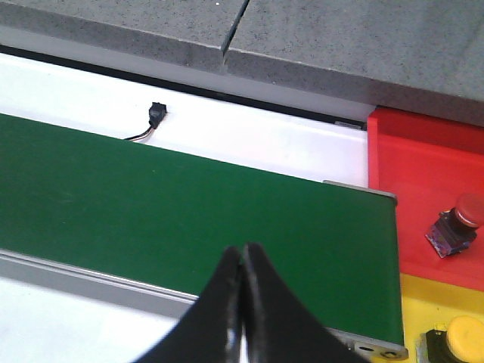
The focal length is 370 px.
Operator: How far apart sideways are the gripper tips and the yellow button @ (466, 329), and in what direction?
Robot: right by 17.9 centimetres
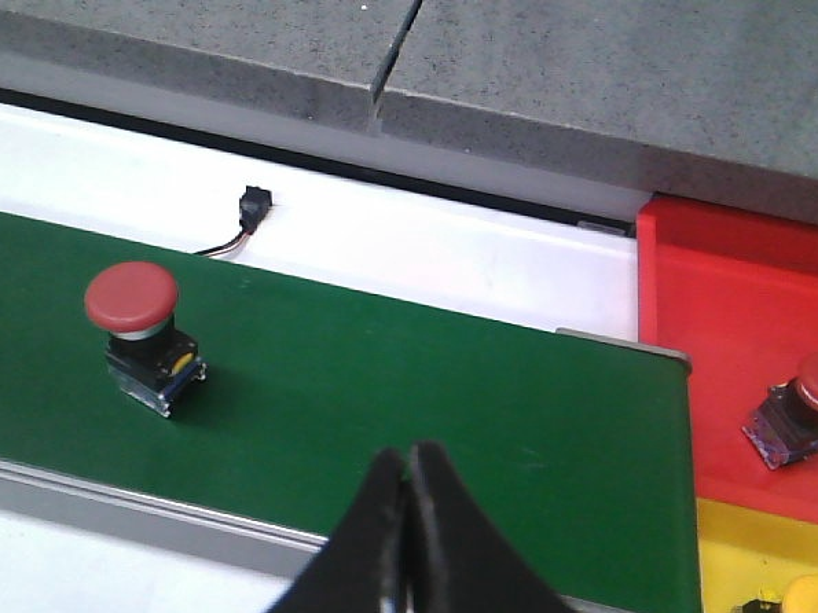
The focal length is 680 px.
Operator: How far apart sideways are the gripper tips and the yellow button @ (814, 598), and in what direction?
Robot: right by 17.9 centimetres
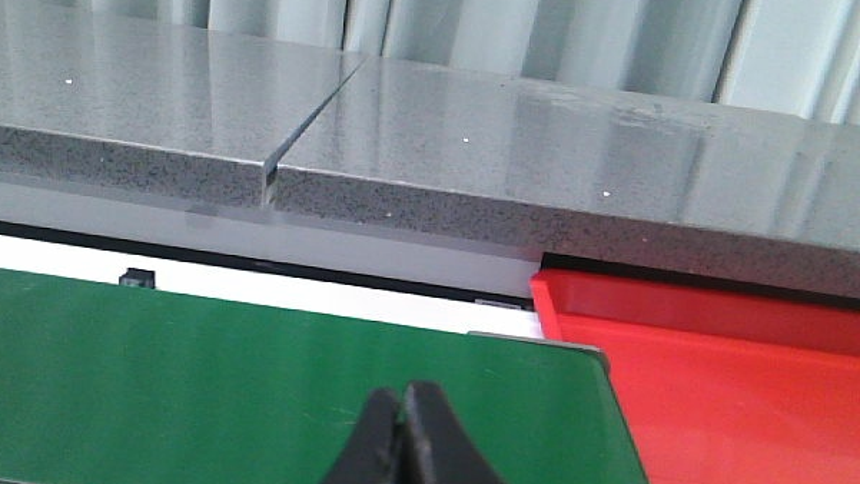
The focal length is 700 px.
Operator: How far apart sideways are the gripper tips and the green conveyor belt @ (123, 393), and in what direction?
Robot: left by 12.3 centimetres
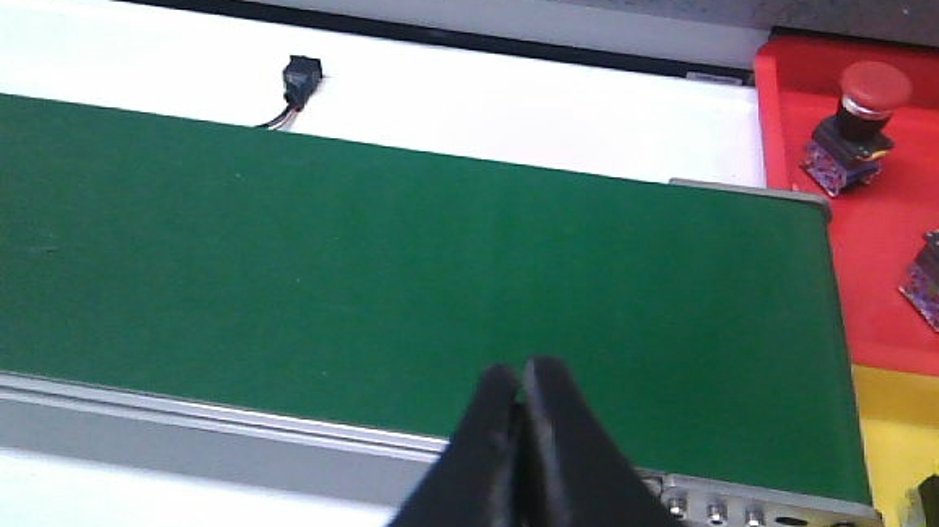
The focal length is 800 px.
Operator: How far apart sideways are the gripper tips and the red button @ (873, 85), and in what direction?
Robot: right by 18.9 centimetres
